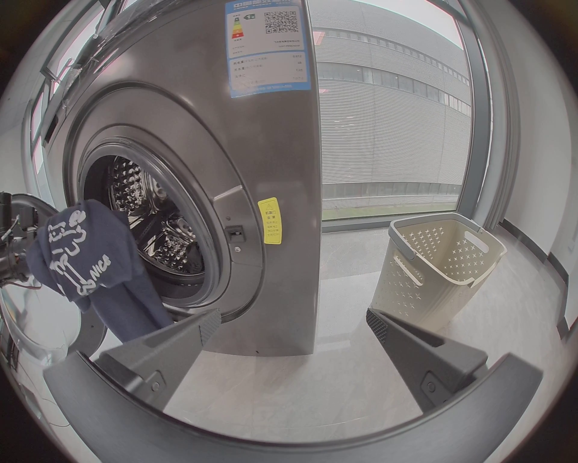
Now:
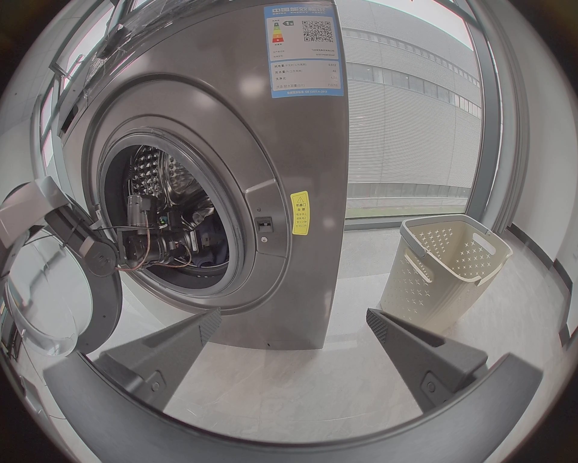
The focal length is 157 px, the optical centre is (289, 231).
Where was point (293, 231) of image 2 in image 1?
[265, 241]
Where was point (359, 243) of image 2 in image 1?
[350, 244]
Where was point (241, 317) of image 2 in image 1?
[226, 325]
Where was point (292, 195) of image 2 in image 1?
[259, 203]
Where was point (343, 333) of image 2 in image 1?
[336, 335]
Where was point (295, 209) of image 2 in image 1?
[265, 217]
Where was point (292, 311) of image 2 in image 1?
[276, 319]
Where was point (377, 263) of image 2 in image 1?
[368, 264]
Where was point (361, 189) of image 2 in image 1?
[353, 189]
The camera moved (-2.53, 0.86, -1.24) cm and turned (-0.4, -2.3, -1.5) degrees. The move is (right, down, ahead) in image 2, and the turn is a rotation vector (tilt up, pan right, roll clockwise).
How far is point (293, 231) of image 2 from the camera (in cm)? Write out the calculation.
Match in image 1: (265, 241)
Lens distortion: small
With the camera's turn undone = (265, 241) rotated by (0.4, 2.3, 1.5) degrees = (271, 239)
Disparity in x = 271 - 293 = -22 px
Pixels from centre = 271 - 289 = -18 px
Depth = (focal length × move right - pixels from centre × move ahead) / disparity = (157 × (-2.53) - (-18) × (-1.24)) / (-22) = (-397.21 - 22.32) / (-22) = -419.53 / (-22) = 19.1 cm
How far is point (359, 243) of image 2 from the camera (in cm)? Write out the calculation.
Match in image 1: (350, 244)
Lens distortion: small
With the camera's turn undone = (350, 244) rotated by (0.4, 2.3, 1.5) degrees = (357, 245)
Disparity in x = 357 - 359 = -2 px, too small to triangulate
Estimated depth ≈ 90.2 cm
